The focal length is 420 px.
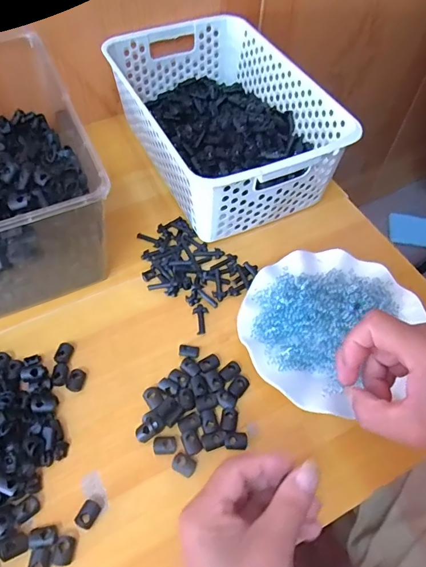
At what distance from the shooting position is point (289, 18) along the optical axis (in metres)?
0.679

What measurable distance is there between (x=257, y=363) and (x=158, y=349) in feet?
0.338

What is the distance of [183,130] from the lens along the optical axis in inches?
22.59

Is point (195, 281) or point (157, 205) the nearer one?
point (195, 281)

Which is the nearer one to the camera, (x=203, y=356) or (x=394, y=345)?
(x=394, y=345)

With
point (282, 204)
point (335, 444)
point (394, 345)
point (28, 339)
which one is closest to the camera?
point (394, 345)

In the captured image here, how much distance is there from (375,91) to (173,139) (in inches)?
32.38

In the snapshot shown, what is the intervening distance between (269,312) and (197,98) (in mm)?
357

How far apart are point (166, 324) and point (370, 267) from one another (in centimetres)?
23.2

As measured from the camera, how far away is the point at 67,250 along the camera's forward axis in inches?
16.70

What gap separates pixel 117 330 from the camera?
1.451ft

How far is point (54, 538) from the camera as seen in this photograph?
1.091 feet

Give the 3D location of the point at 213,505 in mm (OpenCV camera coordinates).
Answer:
(0, 141, 270)

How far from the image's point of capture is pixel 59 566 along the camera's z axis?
326mm

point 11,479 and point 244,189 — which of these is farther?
point 244,189

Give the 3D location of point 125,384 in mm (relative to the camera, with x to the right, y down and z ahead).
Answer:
(-84, 98, 411)

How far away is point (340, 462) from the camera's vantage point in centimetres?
38.9

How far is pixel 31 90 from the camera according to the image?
54.0 centimetres

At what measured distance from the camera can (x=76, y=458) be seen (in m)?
0.371

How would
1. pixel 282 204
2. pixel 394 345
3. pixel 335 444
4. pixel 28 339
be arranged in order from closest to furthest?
1. pixel 394 345
2. pixel 335 444
3. pixel 28 339
4. pixel 282 204

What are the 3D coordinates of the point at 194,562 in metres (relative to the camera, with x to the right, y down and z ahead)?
(-0.011, 0.167, 0.254)

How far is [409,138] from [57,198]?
44.30 inches

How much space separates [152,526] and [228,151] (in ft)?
1.375
